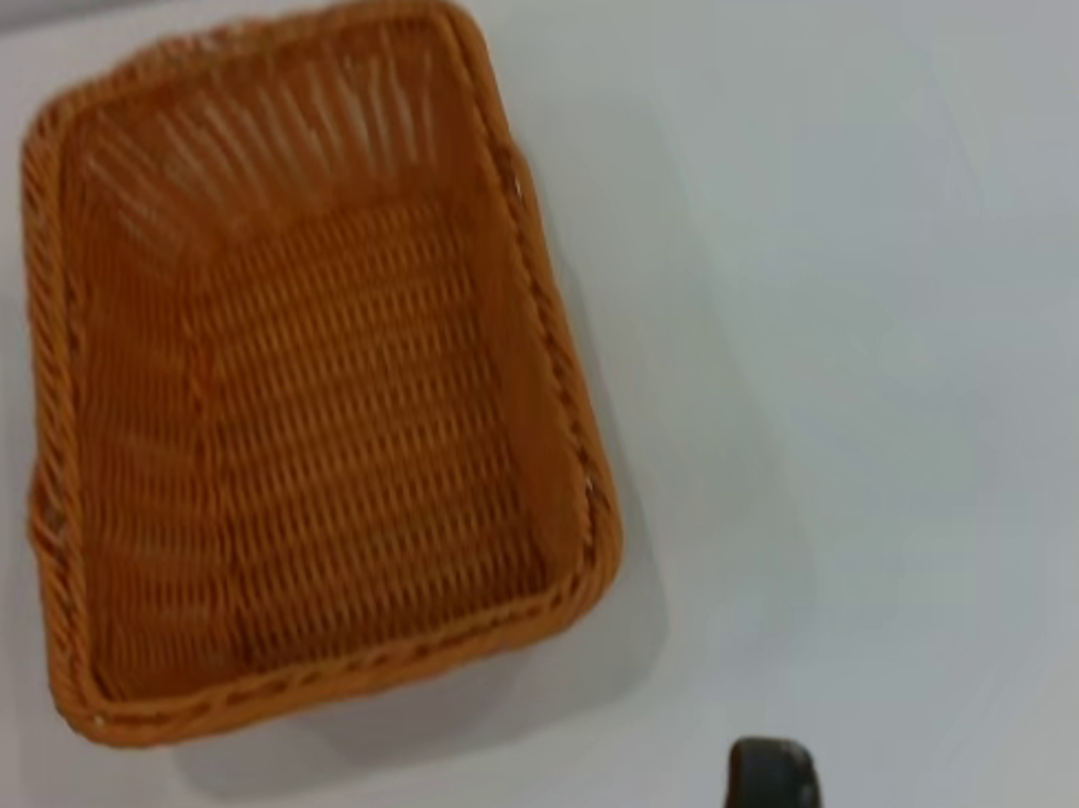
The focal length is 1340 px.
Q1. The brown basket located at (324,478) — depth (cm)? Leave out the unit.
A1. 55.2

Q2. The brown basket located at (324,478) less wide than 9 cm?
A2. nope

